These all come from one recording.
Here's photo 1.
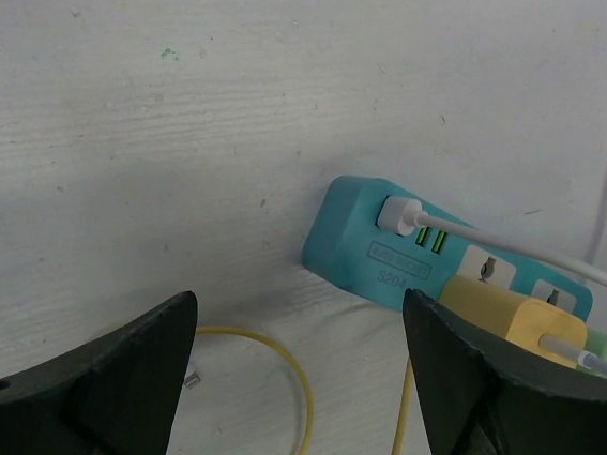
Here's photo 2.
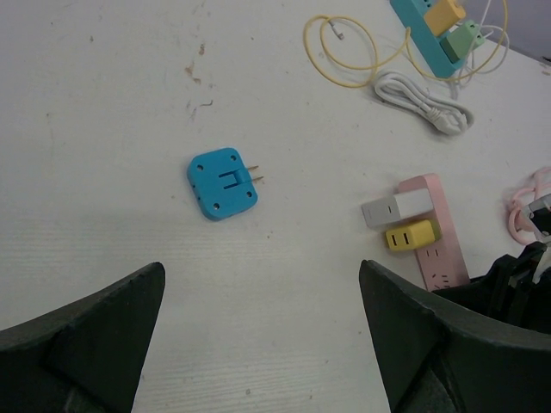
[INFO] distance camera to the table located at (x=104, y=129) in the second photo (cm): 30.0
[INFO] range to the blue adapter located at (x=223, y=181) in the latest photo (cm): 32.0
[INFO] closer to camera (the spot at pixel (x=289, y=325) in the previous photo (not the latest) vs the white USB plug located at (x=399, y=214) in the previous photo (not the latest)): white USB plug located at (x=399, y=214) in the previous photo (not the latest)
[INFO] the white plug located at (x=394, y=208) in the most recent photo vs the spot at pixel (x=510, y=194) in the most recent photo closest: white plug located at (x=394, y=208) in the most recent photo
